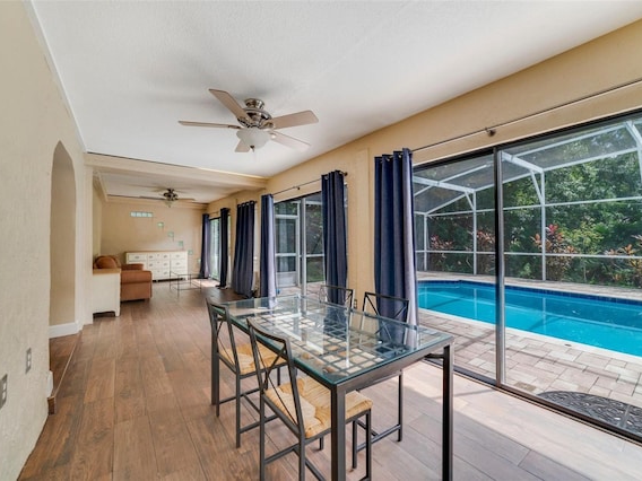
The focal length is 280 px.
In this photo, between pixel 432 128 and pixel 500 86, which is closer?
pixel 500 86

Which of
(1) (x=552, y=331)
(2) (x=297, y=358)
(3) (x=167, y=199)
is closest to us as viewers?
(2) (x=297, y=358)

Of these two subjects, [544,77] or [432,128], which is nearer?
[544,77]

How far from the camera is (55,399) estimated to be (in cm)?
232

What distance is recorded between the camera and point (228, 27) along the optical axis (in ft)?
5.72

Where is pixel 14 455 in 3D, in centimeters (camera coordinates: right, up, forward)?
(-160, -113, 150)

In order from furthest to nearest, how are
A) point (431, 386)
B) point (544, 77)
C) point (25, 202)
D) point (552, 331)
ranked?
1. point (552, 331)
2. point (431, 386)
3. point (544, 77)
4. point (25, 202)

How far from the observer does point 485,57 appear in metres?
2.00

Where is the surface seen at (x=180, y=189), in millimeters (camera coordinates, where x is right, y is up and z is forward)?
(-3377, 1236, 6815)

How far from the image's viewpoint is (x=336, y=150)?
13.1 ft

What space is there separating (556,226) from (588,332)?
1.64 meters

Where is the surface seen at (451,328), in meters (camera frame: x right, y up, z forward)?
(1.81, -1.21, 3.82)

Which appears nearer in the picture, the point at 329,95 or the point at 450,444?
the point at 450,444

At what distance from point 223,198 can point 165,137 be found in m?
4.63

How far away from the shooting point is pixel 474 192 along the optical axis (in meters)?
3.90

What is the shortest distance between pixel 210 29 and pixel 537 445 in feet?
10.9

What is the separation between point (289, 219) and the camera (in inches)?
234

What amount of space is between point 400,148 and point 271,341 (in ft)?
8.24

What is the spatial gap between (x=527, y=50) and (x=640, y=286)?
2.65 metres

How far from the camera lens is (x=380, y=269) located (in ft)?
10.2

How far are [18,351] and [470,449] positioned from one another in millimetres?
2696

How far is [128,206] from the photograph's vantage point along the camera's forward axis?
8.79 metres

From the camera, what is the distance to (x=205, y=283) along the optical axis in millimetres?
8394
